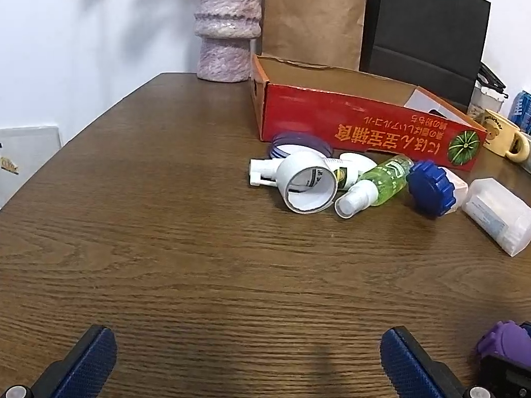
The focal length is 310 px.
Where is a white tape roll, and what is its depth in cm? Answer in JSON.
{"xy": [304, 166], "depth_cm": 22.0}
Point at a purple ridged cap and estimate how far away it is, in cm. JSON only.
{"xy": [507, 340], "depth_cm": 13.7}
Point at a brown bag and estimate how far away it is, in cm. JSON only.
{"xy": [313, 10], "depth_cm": 48.6}
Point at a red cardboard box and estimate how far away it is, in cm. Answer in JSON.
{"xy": [357, 111], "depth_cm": 31.6}
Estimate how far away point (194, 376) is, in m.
0.139
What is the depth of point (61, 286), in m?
0.169
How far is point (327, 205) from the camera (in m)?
0.244
